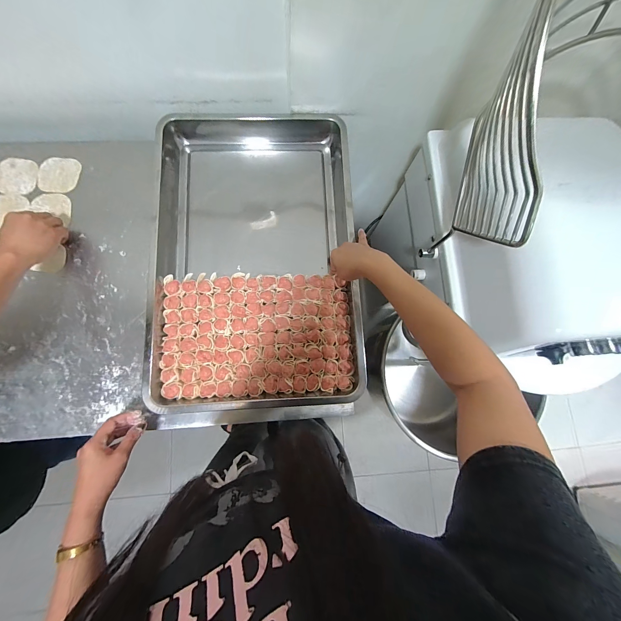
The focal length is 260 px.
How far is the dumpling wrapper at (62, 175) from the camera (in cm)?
56.2
